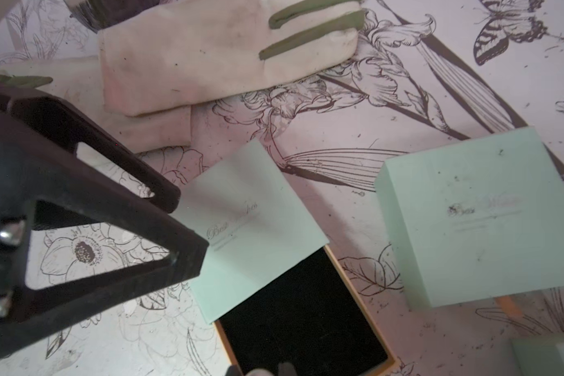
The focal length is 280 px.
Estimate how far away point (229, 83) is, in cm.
25.9
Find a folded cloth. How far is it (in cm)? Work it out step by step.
Location: (213, 56)
Edge pixels: (101, 69), (363, 11)
Span in pixels = √((363 − 101)² + (69 − 11)²) = 268 px
Actual span ≈ 24.4 cm
Distance from the camera = focal length × actual span ÷ span in pixels = 280 × 24.4 ÷ 268 = 25.5 cm
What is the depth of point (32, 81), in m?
0.30
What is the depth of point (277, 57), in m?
0.26
